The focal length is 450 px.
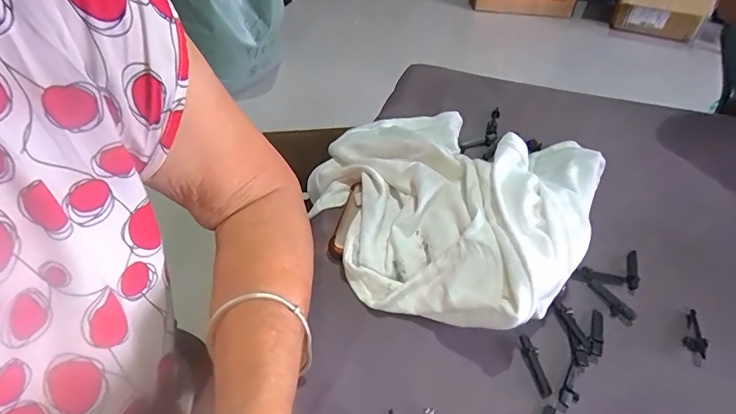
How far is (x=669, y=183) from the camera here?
38.6 cm

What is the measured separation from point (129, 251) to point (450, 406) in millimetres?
200

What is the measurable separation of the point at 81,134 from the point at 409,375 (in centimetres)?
21.5

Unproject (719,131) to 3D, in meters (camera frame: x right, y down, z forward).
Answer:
(0.343, -0.073, 0.436)

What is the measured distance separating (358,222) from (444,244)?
0.226 ft

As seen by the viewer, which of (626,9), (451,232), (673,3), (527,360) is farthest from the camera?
(626,9)

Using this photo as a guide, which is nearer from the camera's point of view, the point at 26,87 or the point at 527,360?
the point at 26,87

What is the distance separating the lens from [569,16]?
1.736m

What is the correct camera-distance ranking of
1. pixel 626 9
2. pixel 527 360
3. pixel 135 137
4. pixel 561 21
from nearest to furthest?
1. pixel 135 137
2. pixel 527 360
3. pixel 626 9
4. pixel 561 21

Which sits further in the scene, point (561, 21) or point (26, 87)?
point (561, 21)

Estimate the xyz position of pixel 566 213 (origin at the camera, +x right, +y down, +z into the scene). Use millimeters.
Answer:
(128, 4, 289)

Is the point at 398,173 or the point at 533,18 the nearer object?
the point at 398,173

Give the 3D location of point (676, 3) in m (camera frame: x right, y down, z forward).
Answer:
(0.925, -0.612, 1.342)

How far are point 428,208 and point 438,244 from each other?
3.0cm

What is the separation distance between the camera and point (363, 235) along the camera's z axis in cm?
32.3

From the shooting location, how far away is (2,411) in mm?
212

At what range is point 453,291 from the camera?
10.78 inches

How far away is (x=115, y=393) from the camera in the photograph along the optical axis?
23.7cm

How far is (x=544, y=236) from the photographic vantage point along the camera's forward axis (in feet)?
0.906

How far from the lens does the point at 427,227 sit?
1.030ft

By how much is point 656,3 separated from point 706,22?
0.160 meters

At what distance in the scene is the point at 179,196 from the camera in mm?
280

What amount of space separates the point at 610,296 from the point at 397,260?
144 mm
